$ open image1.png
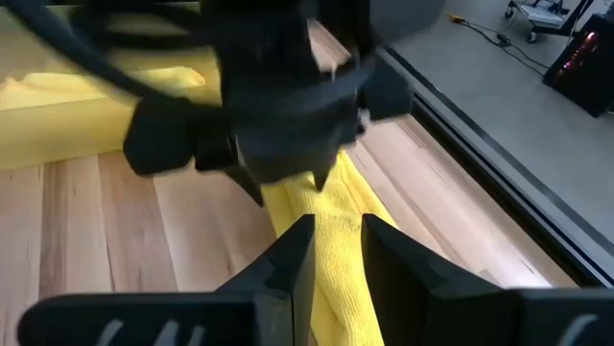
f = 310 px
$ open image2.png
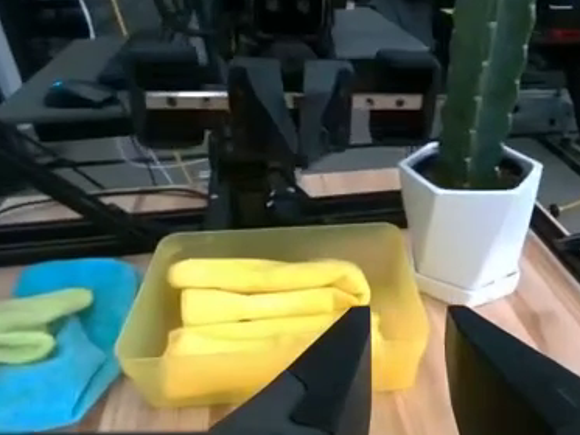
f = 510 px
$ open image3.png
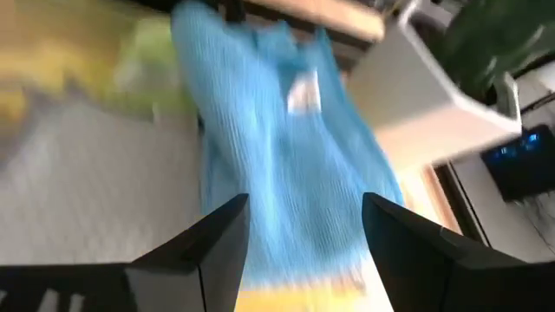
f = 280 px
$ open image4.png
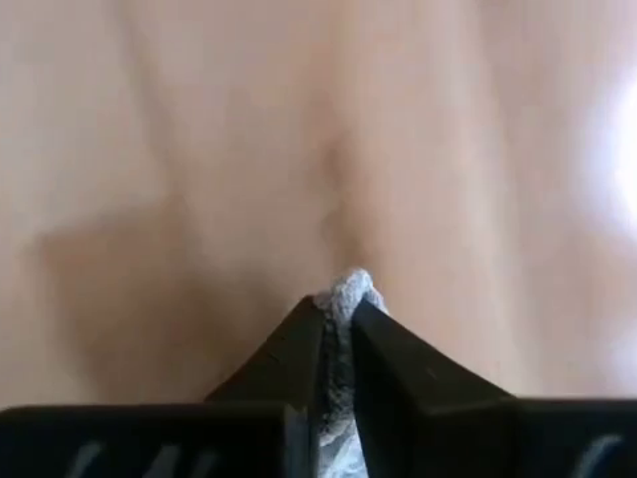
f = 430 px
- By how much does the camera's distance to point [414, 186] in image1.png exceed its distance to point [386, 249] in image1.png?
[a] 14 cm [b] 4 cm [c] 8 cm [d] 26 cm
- d
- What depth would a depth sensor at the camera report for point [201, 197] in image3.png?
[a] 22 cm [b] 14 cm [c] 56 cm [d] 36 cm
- b
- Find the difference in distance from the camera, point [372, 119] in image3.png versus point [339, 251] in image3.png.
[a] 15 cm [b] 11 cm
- b
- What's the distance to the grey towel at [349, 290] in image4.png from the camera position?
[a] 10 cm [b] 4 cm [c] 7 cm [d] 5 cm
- a
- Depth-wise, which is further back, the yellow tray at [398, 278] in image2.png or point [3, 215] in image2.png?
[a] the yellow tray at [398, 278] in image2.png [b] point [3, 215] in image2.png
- b
